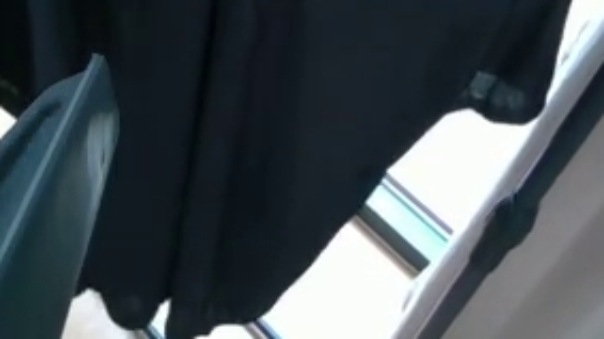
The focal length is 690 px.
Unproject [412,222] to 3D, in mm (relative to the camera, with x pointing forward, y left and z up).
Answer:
(1426, -231, -108)

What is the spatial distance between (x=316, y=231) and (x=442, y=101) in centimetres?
17.9

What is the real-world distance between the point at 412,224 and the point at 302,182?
886 millimetres

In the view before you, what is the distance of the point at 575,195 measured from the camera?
0.820 metres

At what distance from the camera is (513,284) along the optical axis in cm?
100.9

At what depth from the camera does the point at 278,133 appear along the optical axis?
1.792 feet

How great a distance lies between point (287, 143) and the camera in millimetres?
547

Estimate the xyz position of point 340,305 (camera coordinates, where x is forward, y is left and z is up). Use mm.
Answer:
(1361, -77, -263)

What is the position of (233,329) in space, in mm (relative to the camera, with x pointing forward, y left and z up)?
(1305, 124, -295)

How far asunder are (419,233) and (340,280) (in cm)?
18.7

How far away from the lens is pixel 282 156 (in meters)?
0.560

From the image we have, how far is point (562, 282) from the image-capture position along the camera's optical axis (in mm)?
921

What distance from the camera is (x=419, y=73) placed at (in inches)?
19.70

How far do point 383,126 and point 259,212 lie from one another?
0.477 ft

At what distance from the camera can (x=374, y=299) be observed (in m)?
1.382

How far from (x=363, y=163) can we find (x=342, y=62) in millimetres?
107

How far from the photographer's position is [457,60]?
0.494 metres
